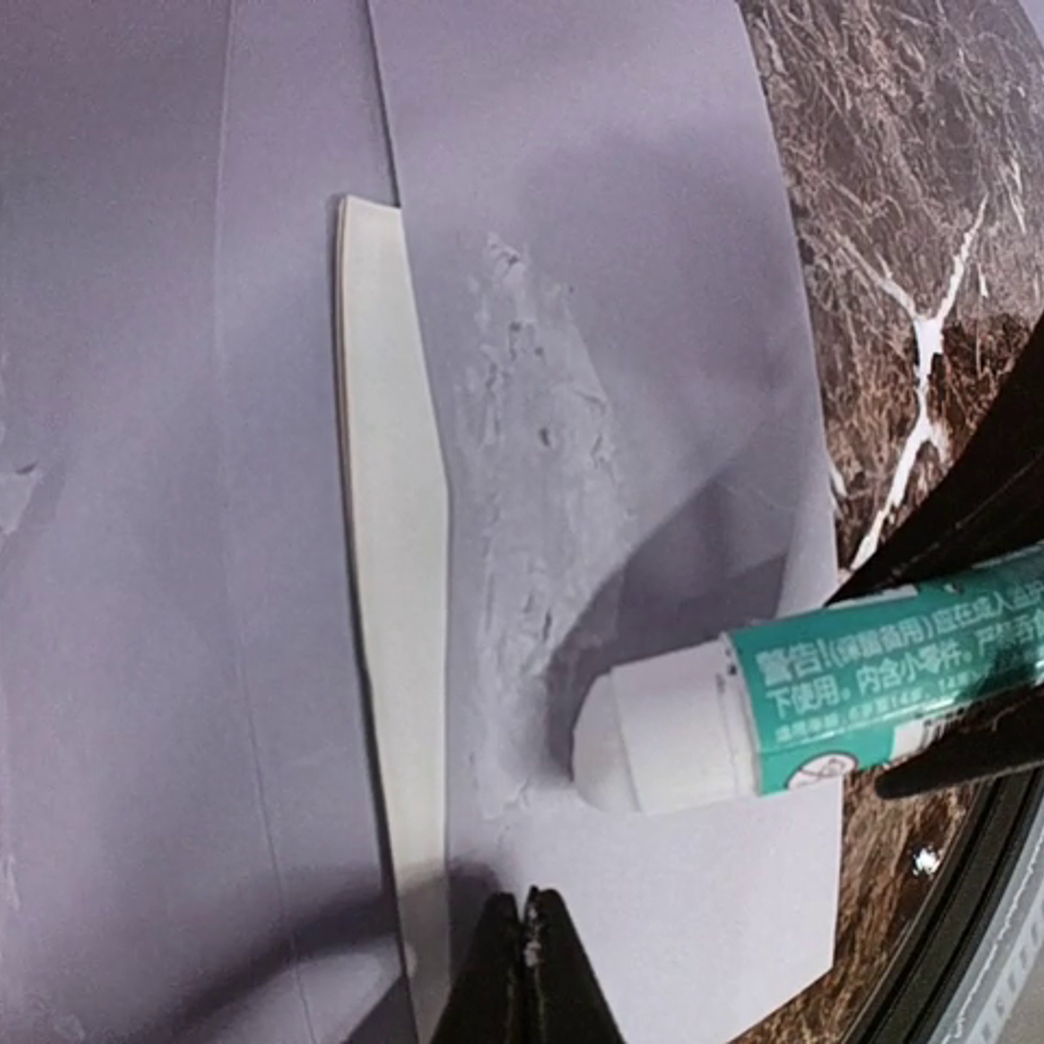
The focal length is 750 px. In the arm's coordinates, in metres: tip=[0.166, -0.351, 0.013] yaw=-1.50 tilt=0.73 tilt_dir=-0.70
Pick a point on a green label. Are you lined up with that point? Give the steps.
Green label: at (858, 684)
Where the gripper would land if lowered vertically: (510, 910)
Gap right in the image ≈ 0.028 m
Gap up in the image ≈ 0.033 m
Image right, in the arm's axes = (cos(yaw), sin(yaw)) = (cos(-1.50), sin(-1.50)) = (0.071, -0.997)
Image up, in the arm's axes = (-sin(yaw), cos(yaw)) = (0.997, 0.071)
Move = gap right · image right + gap up · image up = 0.028 · (0.071, -0.997) + 0.033 · (0.997, 0.071) = (0.035, -0.026) m
Goal = tip + move = (0.166, -0.351) + (0.035, -0.026) = (0.201, -0.377) m
Length of the move = √(0.035² + (-0.026)²) = 0.044 m
Lined up (within 0.02 m)? 0.044 ≥ 0.02, so no
